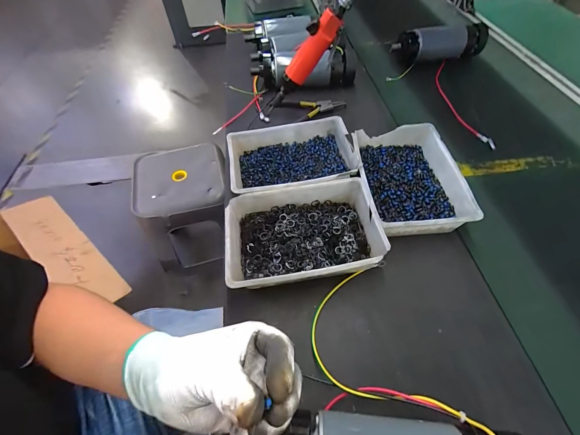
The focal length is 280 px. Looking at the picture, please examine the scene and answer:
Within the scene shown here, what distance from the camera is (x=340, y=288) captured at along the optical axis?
36.9 centimetres

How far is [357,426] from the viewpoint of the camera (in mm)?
247

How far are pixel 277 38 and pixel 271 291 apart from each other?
609mm

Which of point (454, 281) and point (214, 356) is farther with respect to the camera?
point (454, 281)

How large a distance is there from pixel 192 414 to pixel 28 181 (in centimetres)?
200.2

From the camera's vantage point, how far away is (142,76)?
2.342 meters

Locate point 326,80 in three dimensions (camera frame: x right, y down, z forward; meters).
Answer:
(0.084, -0.312, 0.629)

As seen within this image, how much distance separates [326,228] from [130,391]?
281 mm

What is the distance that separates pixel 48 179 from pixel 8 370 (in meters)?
1.827

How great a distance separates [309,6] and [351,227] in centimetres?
93.7

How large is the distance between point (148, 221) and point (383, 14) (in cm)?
101.1

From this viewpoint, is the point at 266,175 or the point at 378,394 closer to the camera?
the point at 378,394

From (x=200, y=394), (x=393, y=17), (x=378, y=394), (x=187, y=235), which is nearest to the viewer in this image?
(x=200, y=394)

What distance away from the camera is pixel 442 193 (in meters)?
0.431

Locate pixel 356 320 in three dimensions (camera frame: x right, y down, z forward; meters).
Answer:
(0.085, 0.131, 0.352)

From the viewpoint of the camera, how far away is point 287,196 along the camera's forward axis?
16.45 inches

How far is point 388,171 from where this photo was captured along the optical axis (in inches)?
18.81

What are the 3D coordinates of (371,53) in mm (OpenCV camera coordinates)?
(221, -442, 748)

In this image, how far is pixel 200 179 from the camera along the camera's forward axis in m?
0.883

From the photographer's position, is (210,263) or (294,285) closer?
(294,285)

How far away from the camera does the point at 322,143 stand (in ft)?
1.687

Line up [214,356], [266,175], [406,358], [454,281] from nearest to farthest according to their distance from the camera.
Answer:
[214,356] < [406,358] < [454,281] < [266,175]

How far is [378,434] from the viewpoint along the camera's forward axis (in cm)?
24.2
